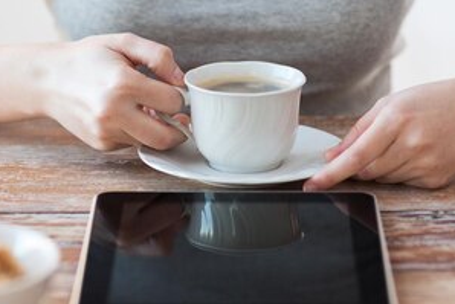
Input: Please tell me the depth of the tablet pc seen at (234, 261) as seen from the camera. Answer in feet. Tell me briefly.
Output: About 4.2 feet from the camera.
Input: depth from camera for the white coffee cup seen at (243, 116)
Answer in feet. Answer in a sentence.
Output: That's 4.6 feet.
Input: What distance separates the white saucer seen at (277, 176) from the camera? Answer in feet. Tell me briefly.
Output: Depth: 4.7 feet.
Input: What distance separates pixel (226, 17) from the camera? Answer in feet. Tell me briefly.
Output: 5.6 feet or so.
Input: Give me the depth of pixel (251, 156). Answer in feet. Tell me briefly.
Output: About 4.7 feet from the camera.
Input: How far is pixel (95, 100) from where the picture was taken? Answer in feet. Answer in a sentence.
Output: The camera is 4.8 feet from pixel (95, 100).
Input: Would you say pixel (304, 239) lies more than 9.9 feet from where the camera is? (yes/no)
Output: no
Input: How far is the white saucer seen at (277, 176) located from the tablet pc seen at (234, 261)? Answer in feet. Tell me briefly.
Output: Just about 0.5 feet.
